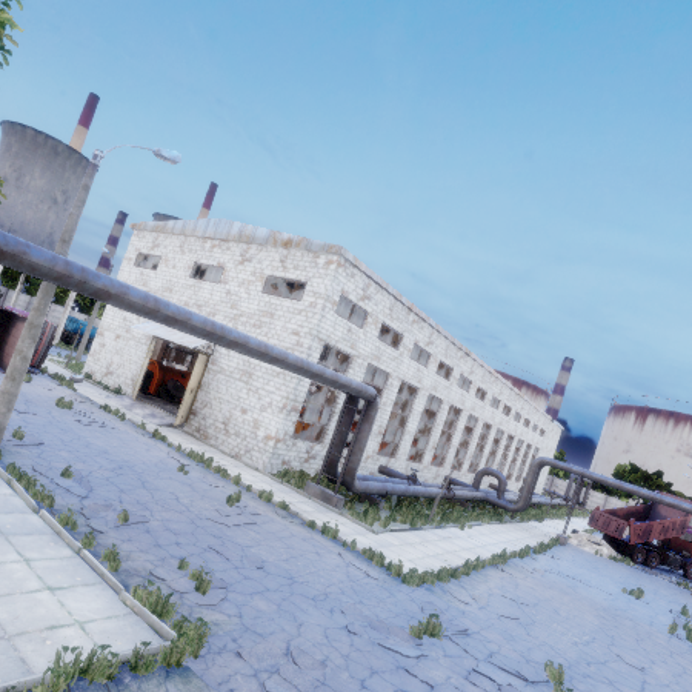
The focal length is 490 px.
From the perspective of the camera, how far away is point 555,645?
1360cm

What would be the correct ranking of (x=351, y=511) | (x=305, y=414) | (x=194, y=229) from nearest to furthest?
(x=351, y=511) < (x=194, y=229) < (x=305, y=414)

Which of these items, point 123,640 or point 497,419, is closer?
point 123,640

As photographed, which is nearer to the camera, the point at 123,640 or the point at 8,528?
the point at 123,640

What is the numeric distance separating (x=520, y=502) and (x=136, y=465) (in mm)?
28384

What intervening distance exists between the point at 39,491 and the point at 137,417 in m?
15.1

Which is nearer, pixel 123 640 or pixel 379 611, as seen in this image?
pixel 123 640

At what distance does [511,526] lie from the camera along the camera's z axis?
34.0 metres

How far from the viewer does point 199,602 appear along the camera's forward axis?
8.88m

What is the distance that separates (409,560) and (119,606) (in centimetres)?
1119

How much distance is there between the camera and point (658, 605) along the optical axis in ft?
80.9

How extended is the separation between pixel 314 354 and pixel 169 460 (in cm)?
858

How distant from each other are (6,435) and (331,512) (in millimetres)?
11805

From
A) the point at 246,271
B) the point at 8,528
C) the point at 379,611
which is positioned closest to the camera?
the point at 8,528

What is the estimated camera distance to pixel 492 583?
17.6m

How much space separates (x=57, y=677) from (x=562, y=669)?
414 inches

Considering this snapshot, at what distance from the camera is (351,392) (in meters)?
19.6

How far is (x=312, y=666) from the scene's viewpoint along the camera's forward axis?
814 centimetres

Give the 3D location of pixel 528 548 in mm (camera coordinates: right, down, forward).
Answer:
(9295, 10424, 25325)

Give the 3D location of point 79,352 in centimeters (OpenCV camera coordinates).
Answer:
(-2318, 65, 4146)

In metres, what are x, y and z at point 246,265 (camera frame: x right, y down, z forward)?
(-5.59, -4.45, 27.44)

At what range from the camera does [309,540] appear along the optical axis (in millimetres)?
15040

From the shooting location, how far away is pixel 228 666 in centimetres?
732
